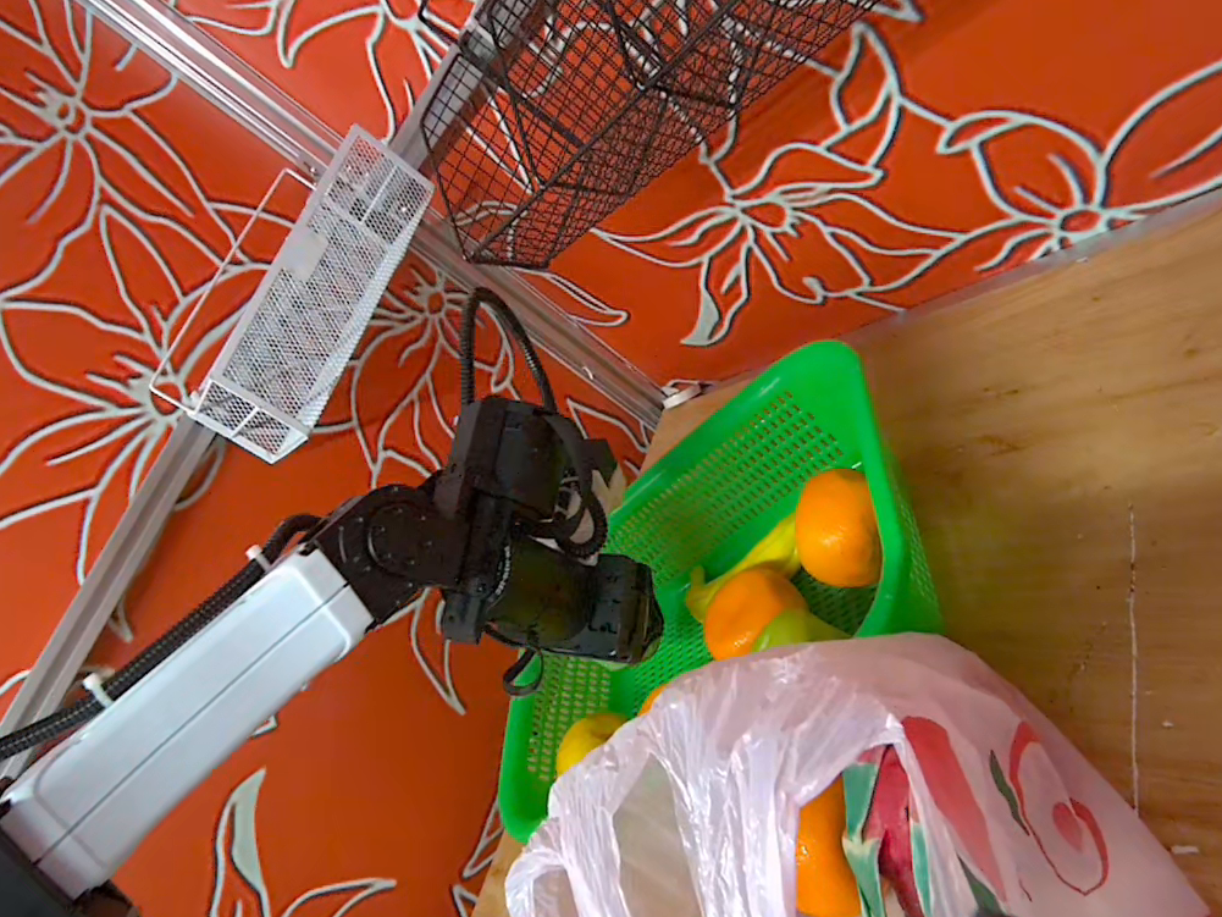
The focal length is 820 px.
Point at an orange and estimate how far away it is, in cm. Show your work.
Location: (753, 598)
Endpoints: (706, 640), (785, 578)
Size in the image = sqrt((785 - 706)^2 + (640 - 578)^2) = 100 px
Actual size: about 6.9 cm
Depth = focal length * actual size / size in the image = 820 * 6.9 / 100 = 56.6 cm
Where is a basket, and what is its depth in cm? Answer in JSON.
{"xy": [720, 487], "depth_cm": 67.9}
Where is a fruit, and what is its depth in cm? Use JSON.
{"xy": [835, 518], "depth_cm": 52.4}
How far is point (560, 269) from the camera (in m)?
0.87
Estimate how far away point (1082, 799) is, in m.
0.34
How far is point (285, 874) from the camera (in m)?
0.74
